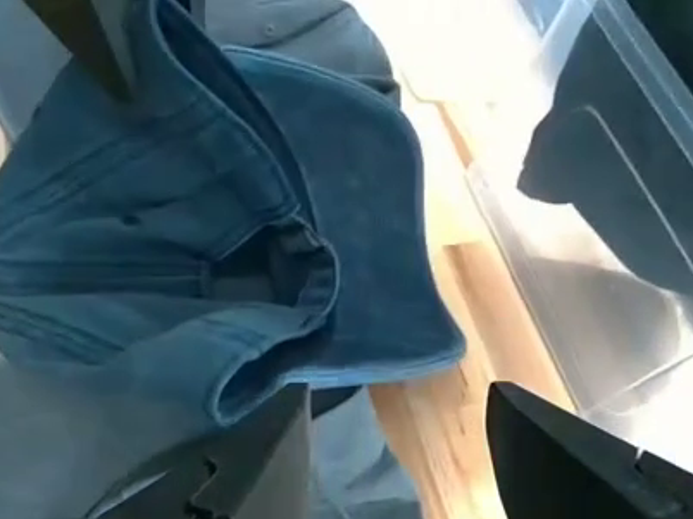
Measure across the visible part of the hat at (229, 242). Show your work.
Actual size: about 21.3 cm
Opposite edges: (15, 147), (463, 347)
Apparent size = sqrt((463 - 15)^2 + (347 - 147)^2) = 491 px
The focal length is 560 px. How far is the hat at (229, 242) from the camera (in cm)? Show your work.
Distance = focal length * actual size / apparent size = 560 * 21.3 / 491 = 24.3 cm
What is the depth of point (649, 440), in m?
0.319
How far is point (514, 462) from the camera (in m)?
0.091
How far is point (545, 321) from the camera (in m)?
0.334
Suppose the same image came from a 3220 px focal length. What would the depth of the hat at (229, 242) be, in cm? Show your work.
Distance = focal length * actual size / apparent size = 3220 * 21.3 / 491 = 139.7 cm
